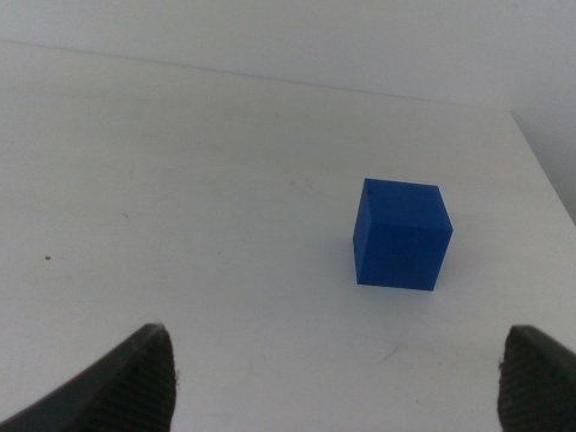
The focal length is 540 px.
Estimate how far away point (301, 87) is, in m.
0.618
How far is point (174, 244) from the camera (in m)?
0.369
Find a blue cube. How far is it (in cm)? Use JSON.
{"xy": [402, 233], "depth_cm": 33.1}
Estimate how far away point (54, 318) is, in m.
0.305
